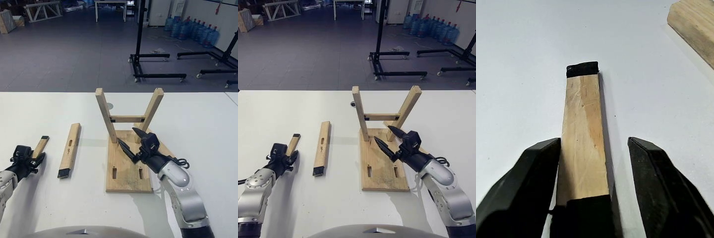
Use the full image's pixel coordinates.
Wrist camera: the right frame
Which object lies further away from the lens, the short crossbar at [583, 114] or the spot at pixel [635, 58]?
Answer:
spot at pixel [635, 58]
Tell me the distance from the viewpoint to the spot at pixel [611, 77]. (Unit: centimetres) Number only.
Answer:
15.2
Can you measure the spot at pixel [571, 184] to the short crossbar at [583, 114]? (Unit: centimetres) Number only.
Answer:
4.9
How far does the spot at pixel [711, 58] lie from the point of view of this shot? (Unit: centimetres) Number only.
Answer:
15.0
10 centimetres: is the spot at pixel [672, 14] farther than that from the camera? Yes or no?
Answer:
Yes
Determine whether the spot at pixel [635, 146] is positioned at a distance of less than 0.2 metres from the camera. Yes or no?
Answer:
Yes
